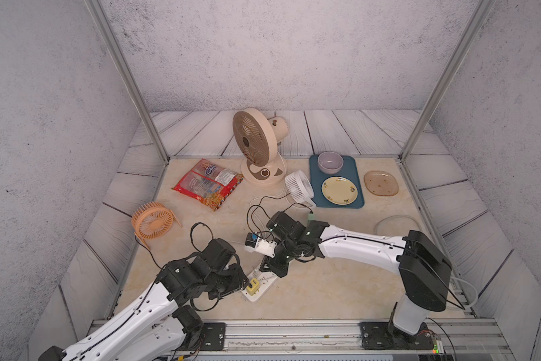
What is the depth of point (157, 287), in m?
0.50
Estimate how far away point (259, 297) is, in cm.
80.5
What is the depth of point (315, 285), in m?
0.85
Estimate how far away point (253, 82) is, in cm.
98.5
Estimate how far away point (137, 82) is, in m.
0.97
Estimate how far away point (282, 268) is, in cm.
70.8
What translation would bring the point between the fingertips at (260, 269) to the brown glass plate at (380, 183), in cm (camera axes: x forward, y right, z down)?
34.6, 52.3, -25.7
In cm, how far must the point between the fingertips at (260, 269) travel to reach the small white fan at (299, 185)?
34.4
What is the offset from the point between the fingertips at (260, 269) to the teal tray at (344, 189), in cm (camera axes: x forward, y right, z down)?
31.2, 35.1, -23.4
